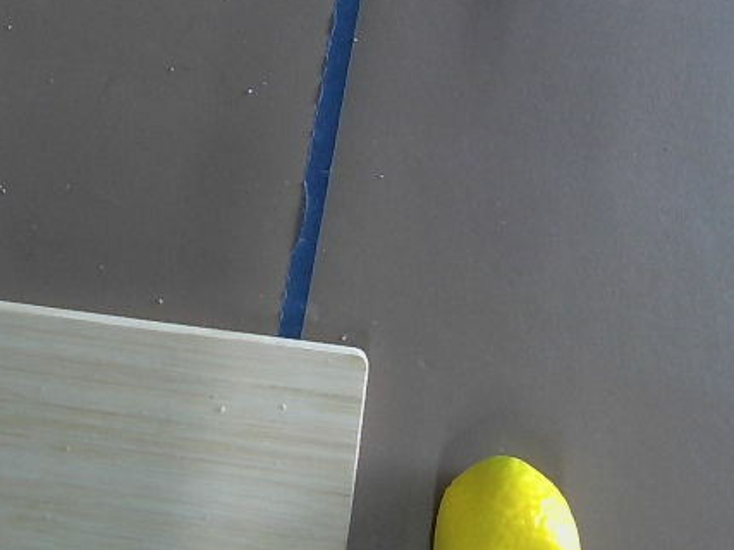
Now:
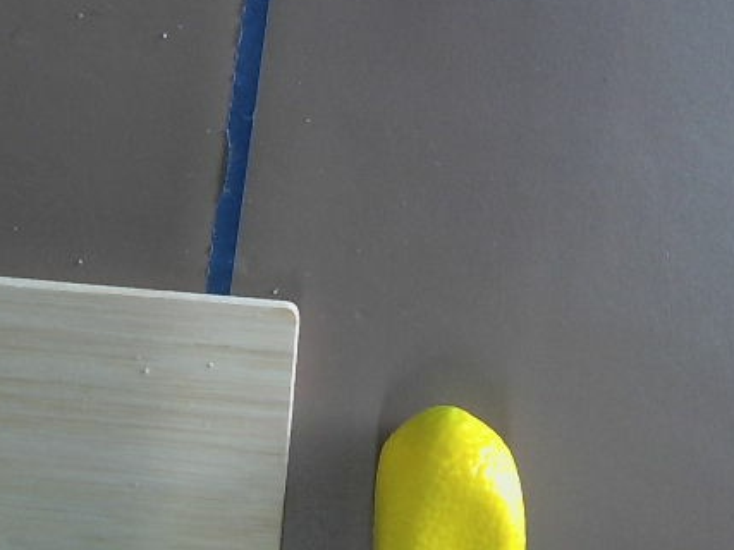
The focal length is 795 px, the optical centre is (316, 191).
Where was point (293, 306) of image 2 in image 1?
[362, 354]
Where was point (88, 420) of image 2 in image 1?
[165, 453]
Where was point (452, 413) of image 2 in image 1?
[514, 464]
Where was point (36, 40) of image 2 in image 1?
[130, 90]
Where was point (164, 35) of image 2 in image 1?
[249, 90]
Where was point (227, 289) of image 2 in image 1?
[299, 333]
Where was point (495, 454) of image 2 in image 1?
[556, 506]
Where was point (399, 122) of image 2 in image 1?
[468, 182]
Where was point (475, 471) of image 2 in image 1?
[537, 522]
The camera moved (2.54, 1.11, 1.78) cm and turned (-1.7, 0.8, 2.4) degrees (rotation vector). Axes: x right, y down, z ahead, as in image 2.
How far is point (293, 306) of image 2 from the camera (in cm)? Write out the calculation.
Match in image 1: (362, 354)
Lens distortion: small
Corrected for the turn = (362, 354) rotated by (1.7, -0.8, -2.4) degrees = (357, 328)
Disparity in x = 357 - 293 = 64 px
Pixels from centre = 357 - 316 = 41 px
Depth = (focal length * move right - pixels from centre * move ahead) / disparity = (795 * 2.54 - 41 * 1.78) / 64 = (2019.3 - 72.98) / 64 = 1946.32 / 64 = 30.4 cm
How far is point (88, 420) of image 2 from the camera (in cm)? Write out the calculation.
Match in image 1: (165, 453)
Lens distortion: small
Corrected for the turn = (165, 453) rotated by (1.7, -0.8, -2.4) degrees = (165, 434)
Disparity in x = 165 - 88 = 77 px
Pixels from centre = 165 - 316 = -151 px
Depth = (focal length * move right - pixels from centre * move ahead) / disparity = (795 * 2.54 - (-151) * 1.78) / 77 = (2019.3 - (-268.78)) / 77 = 2288.08 / 77 = 29.7 cm
